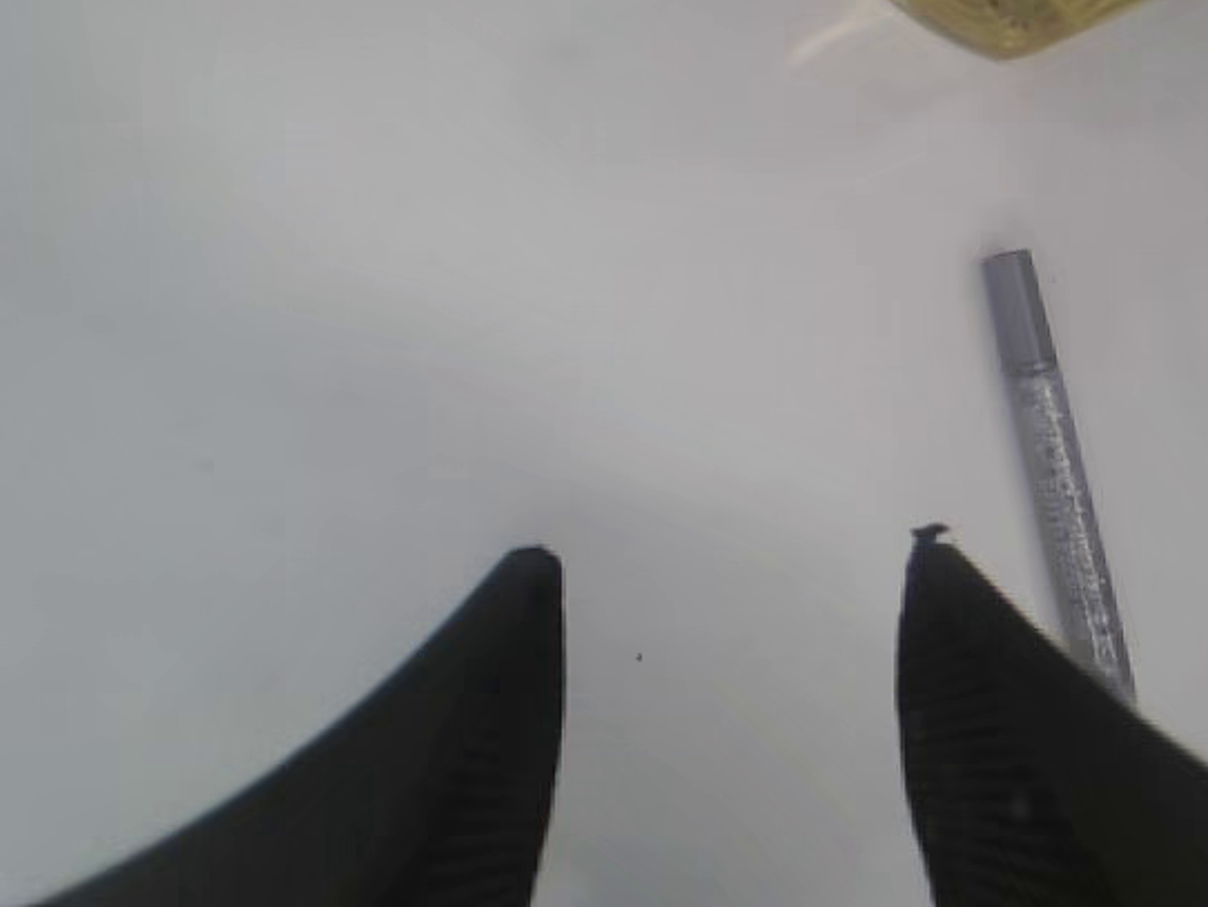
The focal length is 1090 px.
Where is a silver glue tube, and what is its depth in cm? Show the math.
Position in the image: (1062, 475)
Edge pixels: (1028, 488), (1084, 474)
Span in the image = √((1084 − 1028)² + (488 − 474)²) = 58 px
Actual span ≈ 1.5 cm
Depth = focal length × actual span / span in the image = 1090 × 1.5 / 58 = 28.2 cm
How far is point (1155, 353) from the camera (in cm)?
30.6
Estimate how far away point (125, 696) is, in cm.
24.3
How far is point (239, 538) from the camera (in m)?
0.25
